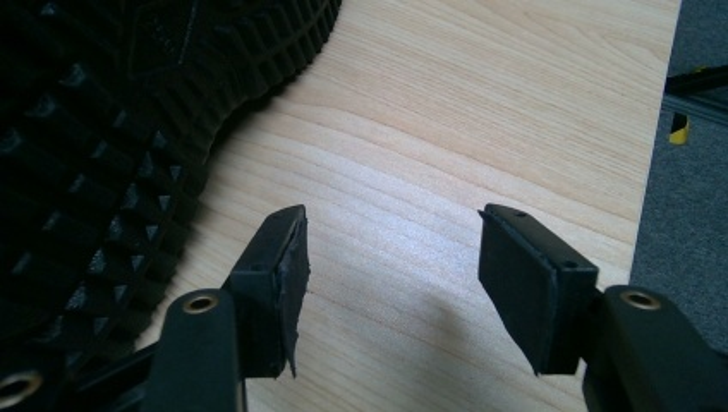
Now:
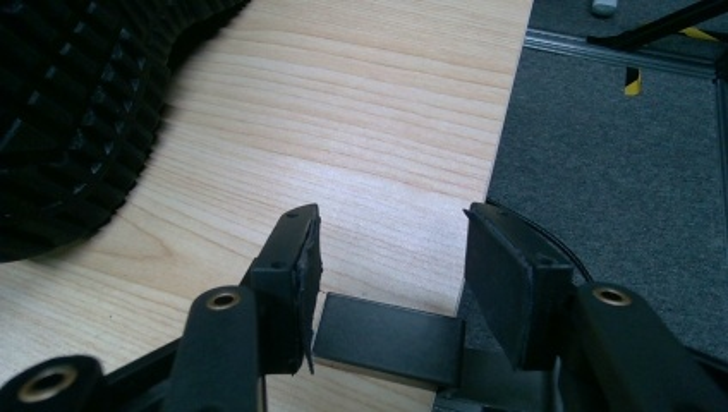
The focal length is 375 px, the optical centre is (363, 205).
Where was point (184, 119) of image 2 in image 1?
[219, 227]
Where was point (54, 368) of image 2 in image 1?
on the gripper
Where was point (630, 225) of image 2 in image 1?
[658, 285]
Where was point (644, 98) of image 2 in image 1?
[690, 149]
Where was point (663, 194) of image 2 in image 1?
[697, 256]
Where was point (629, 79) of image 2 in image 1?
[675, 126]
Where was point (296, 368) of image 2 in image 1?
on the gripper
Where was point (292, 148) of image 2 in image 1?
[352, 296]
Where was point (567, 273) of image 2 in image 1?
on the gripper
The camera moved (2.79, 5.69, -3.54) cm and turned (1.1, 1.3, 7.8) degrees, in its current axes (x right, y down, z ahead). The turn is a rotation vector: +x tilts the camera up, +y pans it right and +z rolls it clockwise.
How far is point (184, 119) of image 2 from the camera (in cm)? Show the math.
Same point in image 1: (219, 227)
Lens distortion: small
Without the rotation = (219, 227) rotated by (-1.1, -1.3, -7.8) degrees = (214, 255)
Parallax in y = 255 - 119 = 136 px
Pixels from centre = 255 - 205 = 50 px
Depth = (focal length * move down - pixels from centre * move ahead) / parallax = (375 * 5.69 - 50 * (-3.54)) / 136 = (2133.75 - (-177)) / 136 = 2310.75 / 136 = 17.0 cm
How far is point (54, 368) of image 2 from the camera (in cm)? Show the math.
Same point in image 1: it moves with the camera, so can't triangulate
Estimated depth ~ 5.3 cm
